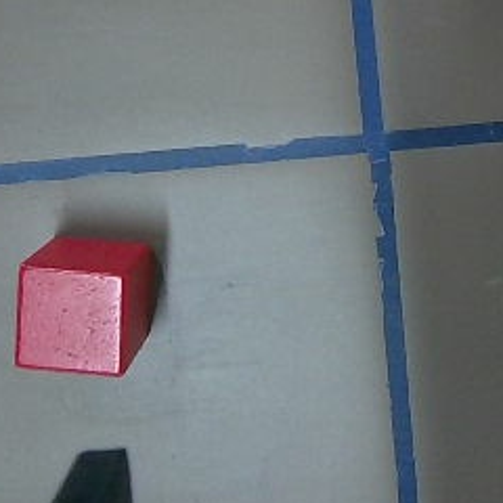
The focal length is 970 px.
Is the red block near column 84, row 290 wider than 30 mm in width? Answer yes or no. Yes
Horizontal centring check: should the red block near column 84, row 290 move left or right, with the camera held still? right
